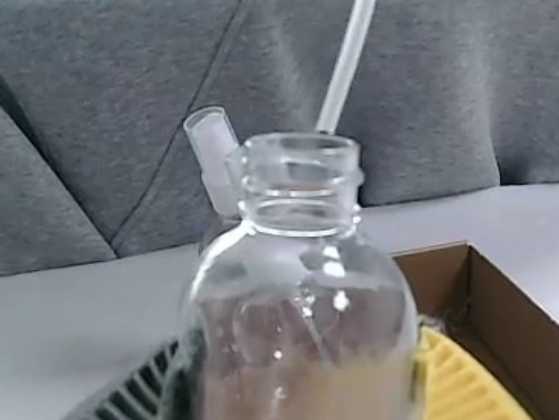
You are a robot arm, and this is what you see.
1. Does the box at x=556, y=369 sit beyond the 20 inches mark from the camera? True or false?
false
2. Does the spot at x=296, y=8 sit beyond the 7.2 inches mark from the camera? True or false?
true
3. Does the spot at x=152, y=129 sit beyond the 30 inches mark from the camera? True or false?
false
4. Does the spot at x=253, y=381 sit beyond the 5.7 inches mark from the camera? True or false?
false
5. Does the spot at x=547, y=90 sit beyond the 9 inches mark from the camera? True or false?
true
